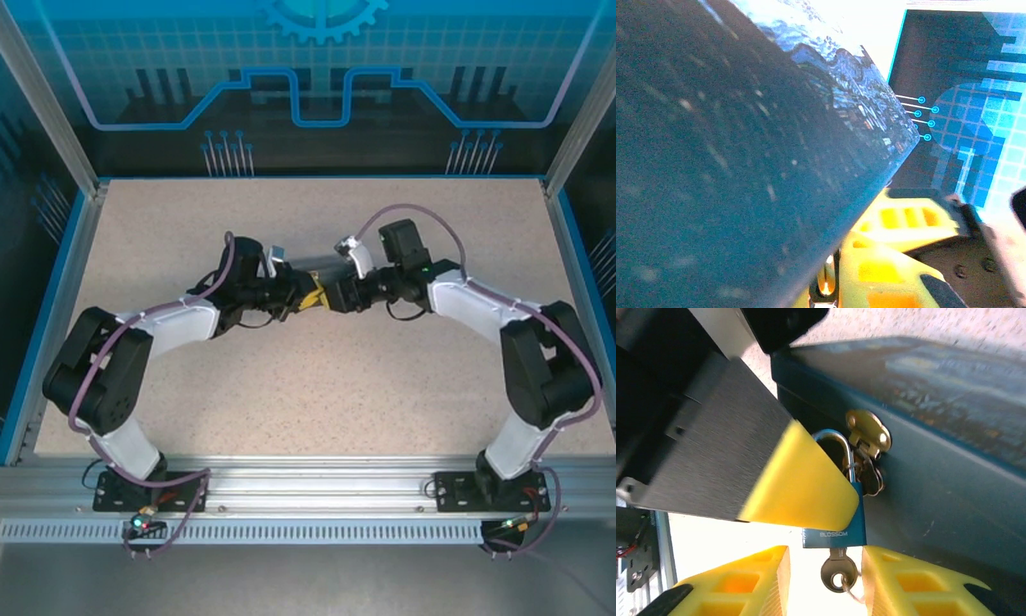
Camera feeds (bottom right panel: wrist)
Operator: Estimate how much forward motion is left before the fingertips draw level with the shackle seen at (841, 438).
Robot: 30 mm.
Operator: Is the pointing axis of your fingers within 20 mm of the shackle seen at (841, 438)?
Robot: No.
